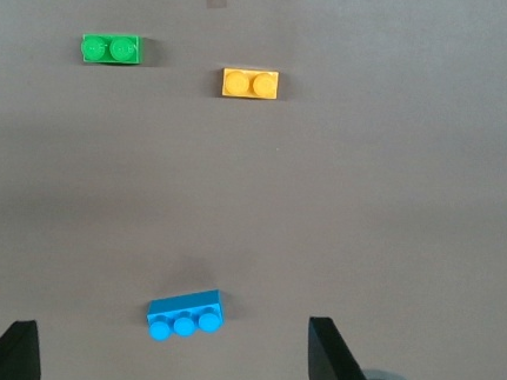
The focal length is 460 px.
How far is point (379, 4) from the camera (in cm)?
53.9
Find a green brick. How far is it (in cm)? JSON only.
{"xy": [100, 48], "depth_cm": 50.2}
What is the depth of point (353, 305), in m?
0.62
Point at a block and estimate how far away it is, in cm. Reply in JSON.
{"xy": [179, 314], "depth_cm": 58.6}
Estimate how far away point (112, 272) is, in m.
0.61
